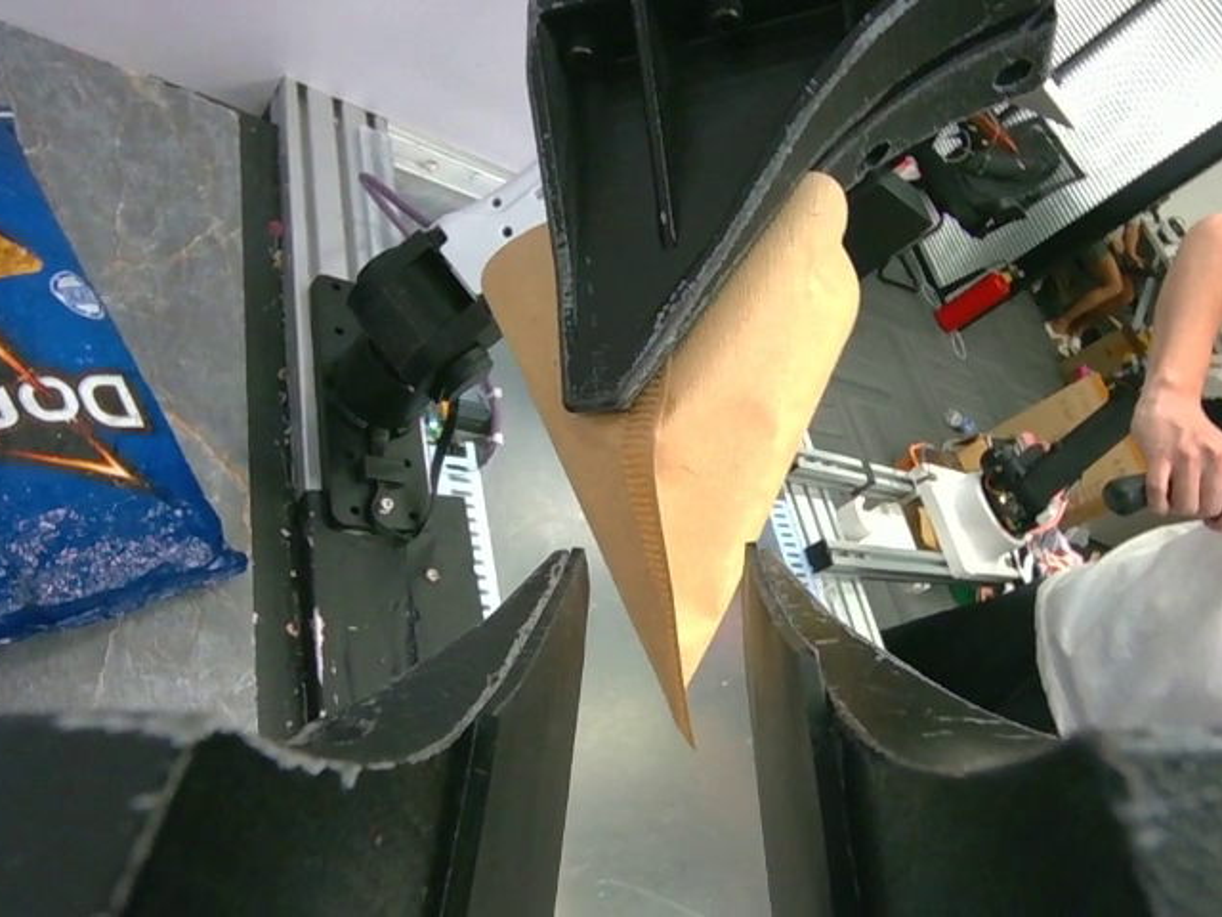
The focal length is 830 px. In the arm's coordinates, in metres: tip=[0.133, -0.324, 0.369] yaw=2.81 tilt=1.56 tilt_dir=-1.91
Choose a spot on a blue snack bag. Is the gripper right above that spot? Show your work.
Blue snack bag: pixel (31, 516)
Spot straight below the gripper: (662, 563)
Offset right in the image: about -0.117 m
Offset up in the image: about 0.131 m
Image right, in the arm's axes = (cos(yaw), sin(yaw)) = (cos(2.81), sin(2.81)) = (-0.946, 0.326)
Image up, in the arm's axes = (-sin(yaw), cos(yaw)) = (-0.326, -0.946)
Move = offset right * image right + offset up * image up = -0.117 * (-0.946, 0.326) + 0.131 * (-0.326, -0.946) = (0.068, -0.162) m
New position = tip + move = (0.133, -0.324) + (0.068, -0.162) = (0.201, -0.486) m
Distance to move = sqrt(0.068^2 + (-0.162)^2) = 0.176 m
Lined up (within 0.02 m)? 0.176 >= 0.02, so no
